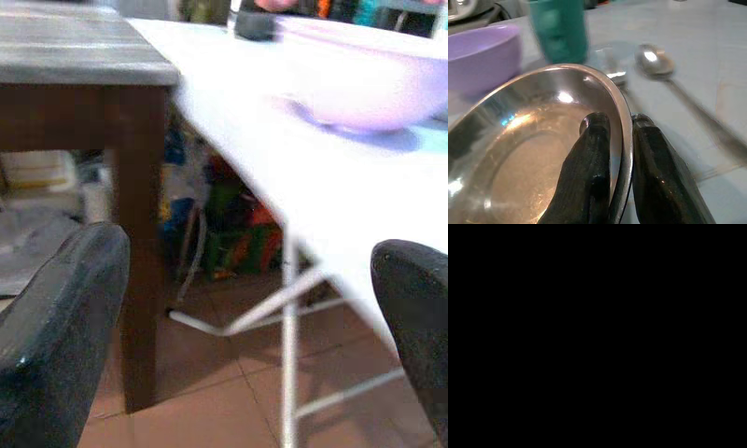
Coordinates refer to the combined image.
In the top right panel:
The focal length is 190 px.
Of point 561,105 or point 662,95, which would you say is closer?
point 561,105

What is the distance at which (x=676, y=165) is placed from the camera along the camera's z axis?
0.06 m

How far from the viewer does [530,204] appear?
0.12 metres

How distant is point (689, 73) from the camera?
0.23 m

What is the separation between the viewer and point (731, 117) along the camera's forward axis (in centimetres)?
16.5

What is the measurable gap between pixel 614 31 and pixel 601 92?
0.29 metres

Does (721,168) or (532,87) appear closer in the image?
(721,168)

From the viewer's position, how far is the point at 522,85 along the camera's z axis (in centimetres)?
17.0

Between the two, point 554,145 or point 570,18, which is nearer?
point 554,145

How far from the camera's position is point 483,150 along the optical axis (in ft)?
0.54

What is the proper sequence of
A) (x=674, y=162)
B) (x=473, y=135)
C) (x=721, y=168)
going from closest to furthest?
(x=674, y=162), (x=721, y=168), (x=473, y=135)

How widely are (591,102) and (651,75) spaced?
0.378 ft

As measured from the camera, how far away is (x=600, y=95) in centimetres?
13.3

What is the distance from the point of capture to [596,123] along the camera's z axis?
85 millimetres

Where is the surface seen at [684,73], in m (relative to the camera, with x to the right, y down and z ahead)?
(0.103, -0.043, 0.228)

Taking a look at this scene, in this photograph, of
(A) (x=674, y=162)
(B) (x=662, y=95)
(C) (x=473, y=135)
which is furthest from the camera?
(B) (x=662, y=95)

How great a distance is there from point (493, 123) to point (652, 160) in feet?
0.52

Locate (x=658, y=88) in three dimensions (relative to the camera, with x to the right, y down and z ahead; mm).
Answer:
(67, -22, 212)

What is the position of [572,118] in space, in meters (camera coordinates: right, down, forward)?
(-0.022, 0.007, 0.158)

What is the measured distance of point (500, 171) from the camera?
15.2 cm

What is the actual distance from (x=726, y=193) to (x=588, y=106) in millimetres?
108

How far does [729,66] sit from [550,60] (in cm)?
22.3
